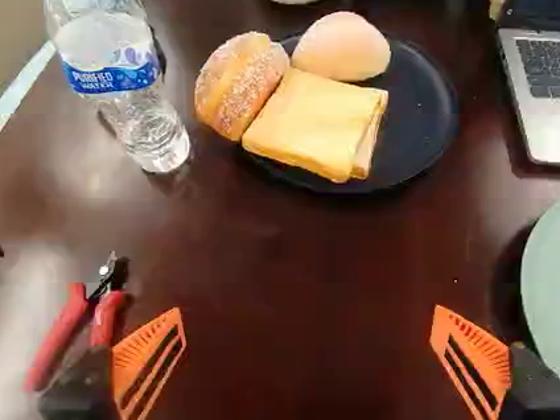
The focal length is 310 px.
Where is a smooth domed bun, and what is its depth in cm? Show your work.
Location: (341, 48)
Edge pixels: (296, 46), (388, 46)
Apparent span = 388 - 296 = 92 px
Physical span ~ 10.4 cm
Distance from the camera = focal length * physical span / apparent span = 310 * 10.4 / 92 = 35.0 cm
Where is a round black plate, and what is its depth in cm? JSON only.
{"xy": [420, 123], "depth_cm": 34.3}
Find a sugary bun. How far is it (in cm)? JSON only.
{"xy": [238, 83], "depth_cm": 28.7}
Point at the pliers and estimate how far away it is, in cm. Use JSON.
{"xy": [68, 330], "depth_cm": 25.6}
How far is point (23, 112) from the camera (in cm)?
36.3
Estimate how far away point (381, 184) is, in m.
0.303
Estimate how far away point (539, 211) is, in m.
0.305
